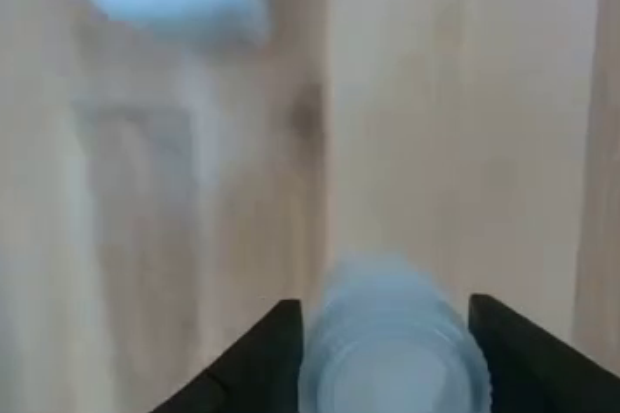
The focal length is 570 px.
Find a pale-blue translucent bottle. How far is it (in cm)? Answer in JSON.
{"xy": [394, 394], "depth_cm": 8.6}
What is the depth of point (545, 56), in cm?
18.2
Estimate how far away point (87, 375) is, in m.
0.198
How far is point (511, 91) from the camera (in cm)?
18.4
